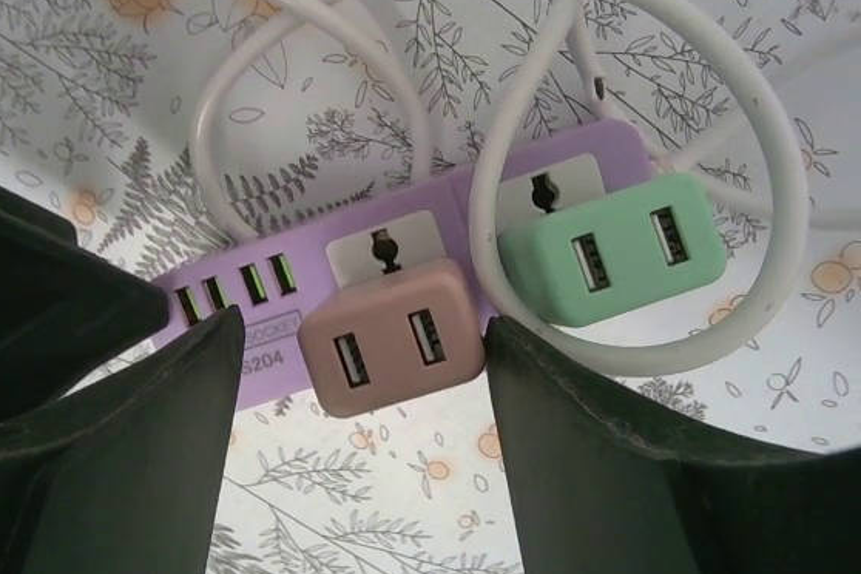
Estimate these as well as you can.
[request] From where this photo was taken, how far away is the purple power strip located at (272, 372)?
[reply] 186 millimeters from the camera.
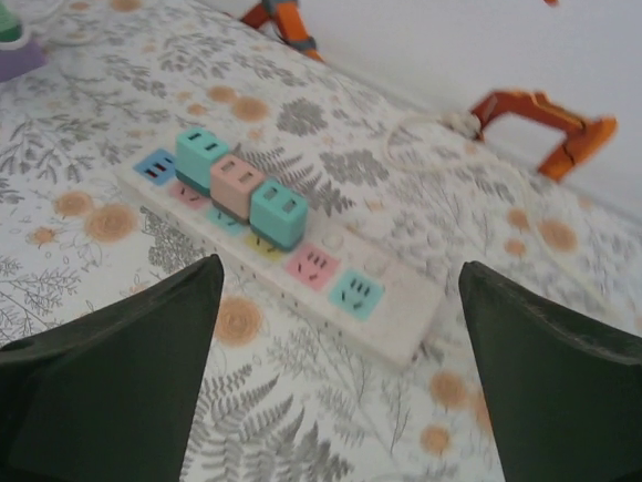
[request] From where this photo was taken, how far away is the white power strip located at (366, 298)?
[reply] 343 millimeters from the camera.
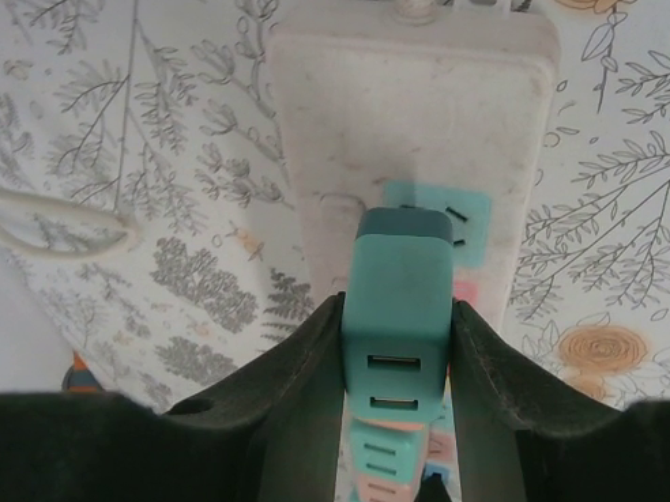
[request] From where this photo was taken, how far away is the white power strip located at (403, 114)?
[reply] 140 millimeters from the camera.
